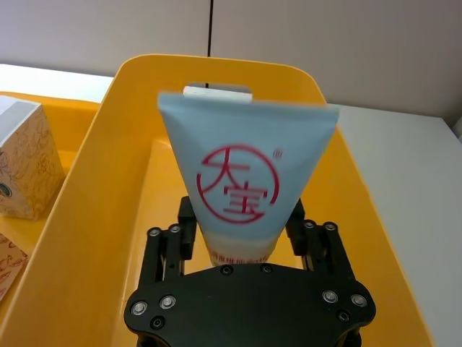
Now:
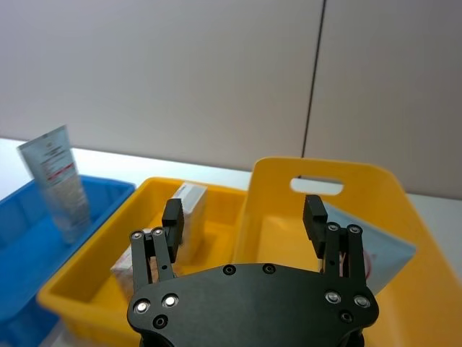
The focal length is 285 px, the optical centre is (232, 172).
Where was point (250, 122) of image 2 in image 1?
[130, 4]
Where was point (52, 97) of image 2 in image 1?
out of view
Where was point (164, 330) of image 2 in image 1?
on the gripper
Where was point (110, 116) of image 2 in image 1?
out of view
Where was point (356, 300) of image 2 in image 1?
on the gripper
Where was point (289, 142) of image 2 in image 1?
[188, 36]
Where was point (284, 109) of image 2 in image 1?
out of view
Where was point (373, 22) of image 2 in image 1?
out of view
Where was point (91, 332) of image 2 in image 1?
out of view
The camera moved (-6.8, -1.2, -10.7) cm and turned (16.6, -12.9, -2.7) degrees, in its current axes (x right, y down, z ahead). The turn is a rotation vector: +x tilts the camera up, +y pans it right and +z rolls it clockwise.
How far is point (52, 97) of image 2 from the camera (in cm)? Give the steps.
Same point in image 1: out of view, so can't triangulate
Estimated depth ≈ 62.8 cm
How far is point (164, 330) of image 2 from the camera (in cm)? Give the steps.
Same point in image 1: it moves with the camera, so can't triangulate
Estimated depth ≈ 9.6 cm
